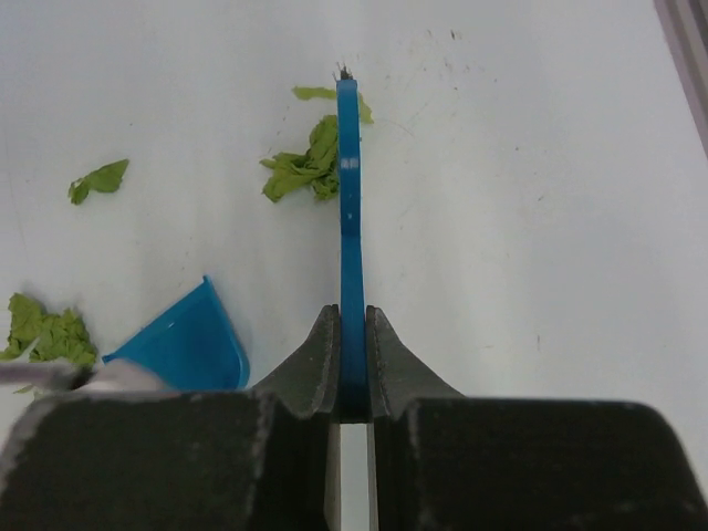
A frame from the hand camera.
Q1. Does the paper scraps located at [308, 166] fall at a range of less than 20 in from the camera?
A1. Yes

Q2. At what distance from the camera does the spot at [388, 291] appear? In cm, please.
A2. That's 37.4 cm.

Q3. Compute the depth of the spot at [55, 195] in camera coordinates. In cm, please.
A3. I'd estimate 45.5 cm.

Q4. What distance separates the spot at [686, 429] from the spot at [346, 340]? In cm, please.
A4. I'd say 34.6 cm.

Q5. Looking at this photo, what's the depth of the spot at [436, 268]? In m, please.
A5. About 0.369 m.

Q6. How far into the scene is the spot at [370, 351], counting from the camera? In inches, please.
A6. Looks like 4.0 in.

